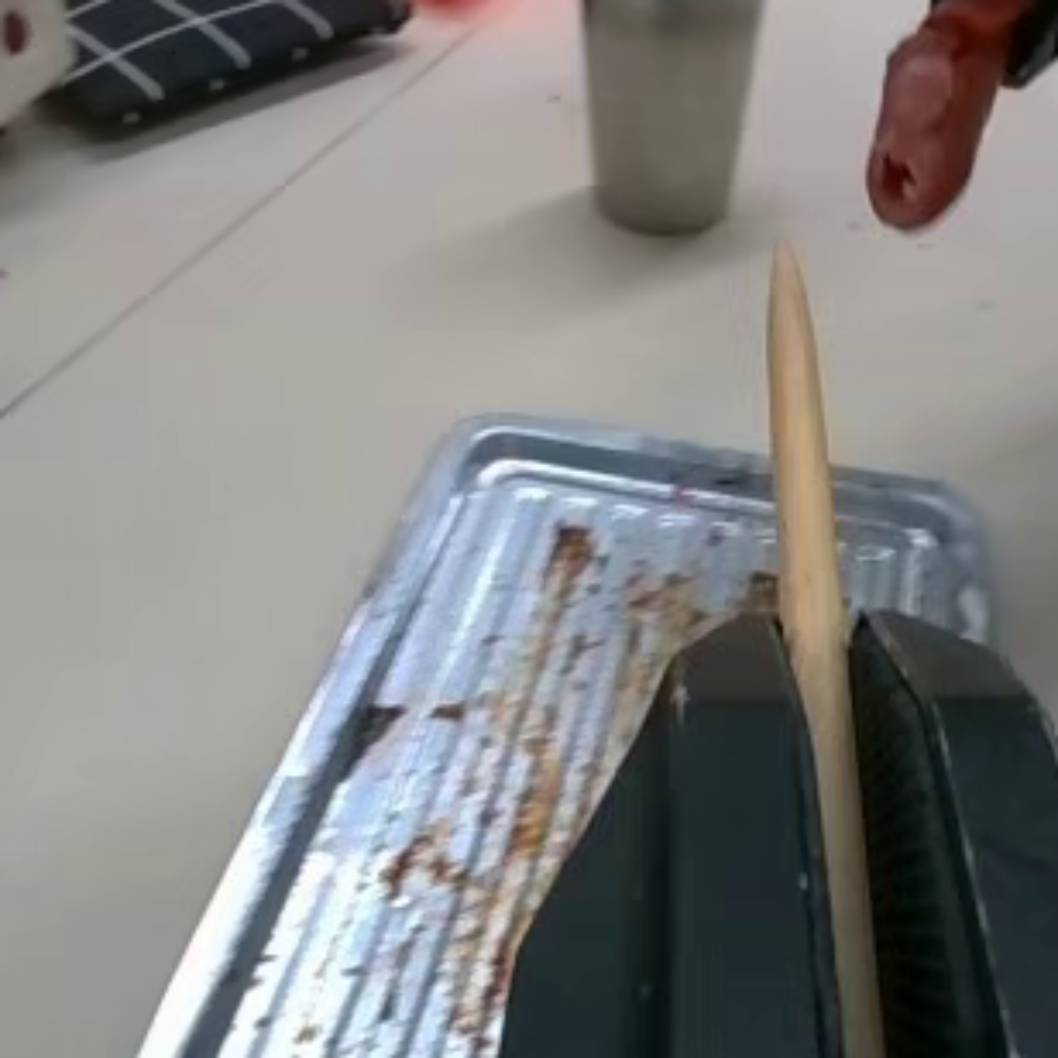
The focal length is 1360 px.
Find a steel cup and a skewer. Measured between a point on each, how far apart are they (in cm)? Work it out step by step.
Steel cup: pixel (674, 70), depth ≈ 41.3 cm
Skewer: pixel (795, 468), depth ≈ 11.6 cm
Offset across the image ≈ 14.7 cm
Depth offset = 41.3 − 11.6 = 29.7 cm
Total distance = √(offset across the image² + depth offset²) = √(14.7² + 29.7²) = 33.1 cm
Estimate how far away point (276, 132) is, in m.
0.479
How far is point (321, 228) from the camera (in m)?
0.435
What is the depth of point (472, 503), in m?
0.335
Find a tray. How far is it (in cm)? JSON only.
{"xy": [369, 881], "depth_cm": 24.9}
